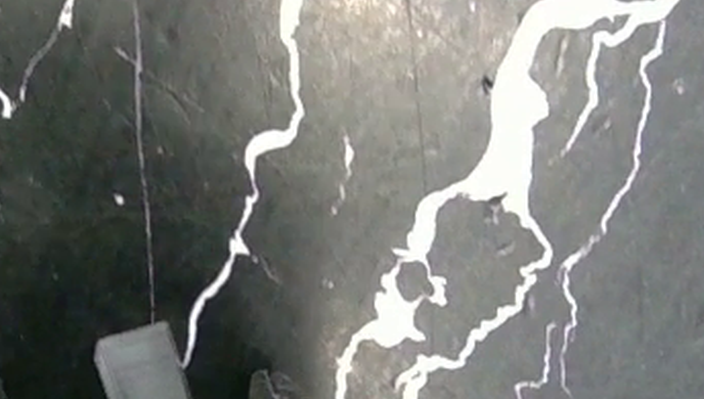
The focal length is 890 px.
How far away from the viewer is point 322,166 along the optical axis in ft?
0.473

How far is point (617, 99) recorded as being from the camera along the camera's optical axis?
151 mm

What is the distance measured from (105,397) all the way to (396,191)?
0.059m

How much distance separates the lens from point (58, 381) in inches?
5.62

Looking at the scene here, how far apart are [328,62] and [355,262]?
33 millimetres

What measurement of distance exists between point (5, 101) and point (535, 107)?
0.271 feet

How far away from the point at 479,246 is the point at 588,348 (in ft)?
0.089

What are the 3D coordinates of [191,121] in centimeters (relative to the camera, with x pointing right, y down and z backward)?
(-2.5, -1.2, -13.8)

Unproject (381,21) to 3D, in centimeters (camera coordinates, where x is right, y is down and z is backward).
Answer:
(0.4, -2.7, -14.1)

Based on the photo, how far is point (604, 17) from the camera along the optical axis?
5.83 inches

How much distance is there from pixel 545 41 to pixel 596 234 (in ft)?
0.107

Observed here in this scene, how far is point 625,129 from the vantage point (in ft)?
0.501

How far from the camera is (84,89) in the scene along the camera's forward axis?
0.134 meters

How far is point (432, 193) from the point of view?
0.488 ft

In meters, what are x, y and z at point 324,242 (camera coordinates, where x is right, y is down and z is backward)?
(-0.005, 0.007, -0.147)

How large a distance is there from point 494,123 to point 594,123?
16mm

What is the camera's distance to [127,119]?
13.6cm

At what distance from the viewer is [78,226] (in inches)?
5.44
